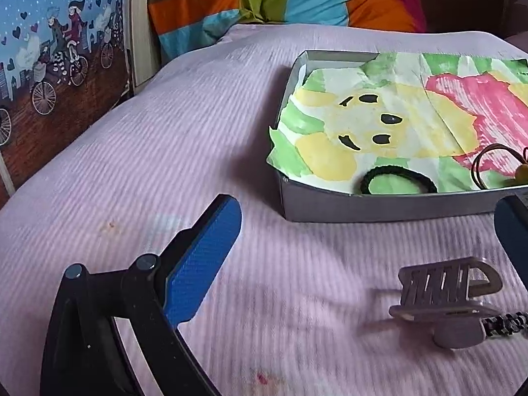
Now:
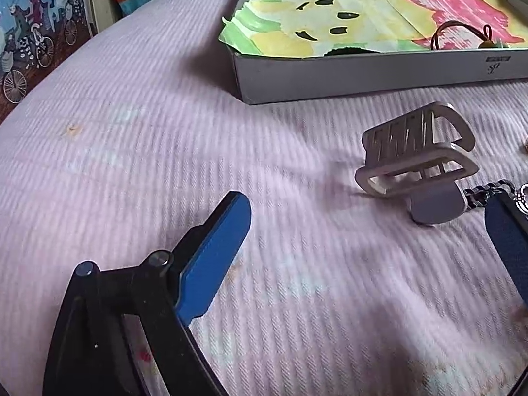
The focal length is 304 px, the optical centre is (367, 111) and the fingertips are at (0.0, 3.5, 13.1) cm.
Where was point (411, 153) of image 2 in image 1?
[444, 304]
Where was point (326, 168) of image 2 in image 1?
[362, 297]
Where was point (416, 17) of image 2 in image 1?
[457, 124]
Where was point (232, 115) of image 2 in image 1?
[276, 236]
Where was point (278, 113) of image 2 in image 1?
[320, 236]
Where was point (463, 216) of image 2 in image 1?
[480, 344]
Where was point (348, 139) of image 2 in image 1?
[385, 267]
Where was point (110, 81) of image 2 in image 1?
[150, 175]
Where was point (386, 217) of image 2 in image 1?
[411, 342]
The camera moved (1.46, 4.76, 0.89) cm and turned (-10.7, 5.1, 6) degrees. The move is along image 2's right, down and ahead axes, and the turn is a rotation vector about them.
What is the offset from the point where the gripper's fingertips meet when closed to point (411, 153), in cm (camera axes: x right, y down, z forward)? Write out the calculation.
Same point in image 1: (444, 304)
Lens distortion: too large to triangulate
Depth by eye ≈ 13.5 cm
Right of the camera = (x - centre x) * depth / focal length = (411 - 367) * 13.5 / 304 = 2.0 cm
Down from the camera = (y - centre y) * depth / focal length = (153 - 111) * 13.5 / 304 = 1.9 cm
Offset = (right, down, depth) - fingertips = (2.0, 1.9, 13.5) - (0.0, 3.5, 13.1) = (2.0, -1.6, 0.4) cm
Is that point where the fingertips would close? maybe
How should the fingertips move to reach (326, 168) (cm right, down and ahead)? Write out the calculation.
Same point in image 1: (362, 297)
Lens distortion: too large to triangulate
Depth by eye ≈ 16.1 cm
Right of the camera = (x - centre x) * depth / focal length = (326 - 367) * 16.1 / 304 = -2.2 cm
Down from the camera = (y - centre y) * depth / focal length = (168 - 111) * 16.1 / 304 = 3.0 cm
Offset = (right, down, depth) - fingertips = (-2.2, 3.0, 16.1) - (0.0, 3.5, 13.1) = (-2.2, -0.5, 3.0) cm
Is that point where the fingertips would close? no
